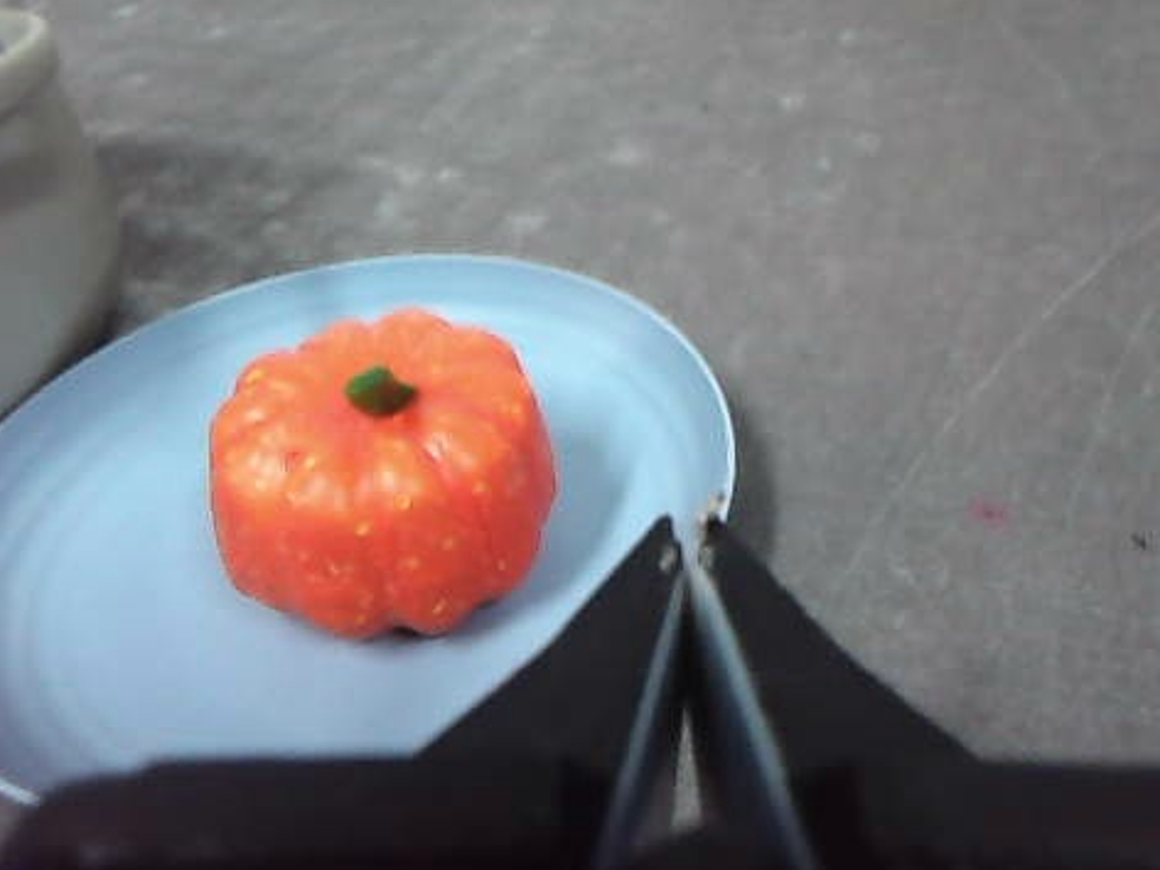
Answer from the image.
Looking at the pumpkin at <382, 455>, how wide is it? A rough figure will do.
3in
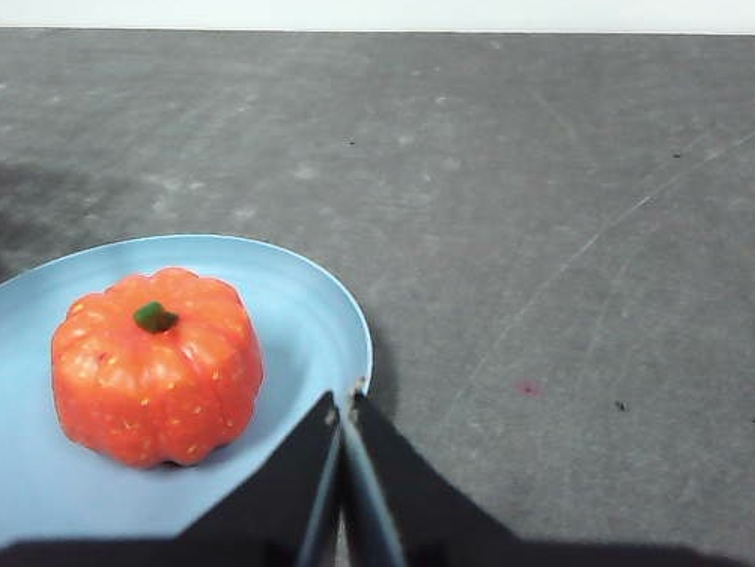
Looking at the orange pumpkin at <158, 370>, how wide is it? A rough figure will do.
3in
